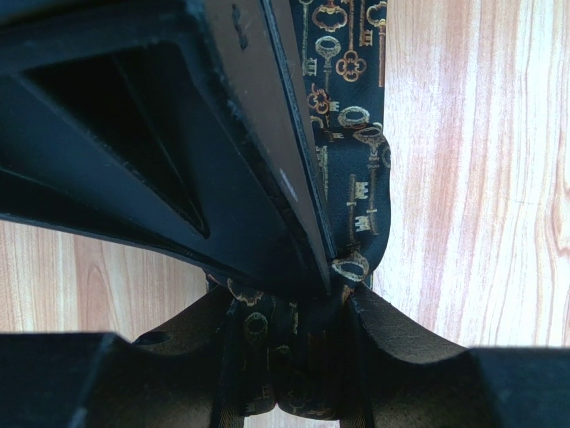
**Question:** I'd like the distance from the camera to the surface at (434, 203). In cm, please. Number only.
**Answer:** 15.0

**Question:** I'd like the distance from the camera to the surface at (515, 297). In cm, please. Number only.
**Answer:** 15.3

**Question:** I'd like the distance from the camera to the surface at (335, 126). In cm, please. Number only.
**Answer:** 14.3

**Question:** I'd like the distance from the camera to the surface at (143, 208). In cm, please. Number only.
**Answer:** 7.7

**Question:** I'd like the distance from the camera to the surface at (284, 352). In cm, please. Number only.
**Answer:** 11.1

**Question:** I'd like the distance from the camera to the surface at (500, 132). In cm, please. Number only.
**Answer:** 14.5

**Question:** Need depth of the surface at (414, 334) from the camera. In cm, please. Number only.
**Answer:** 7.6

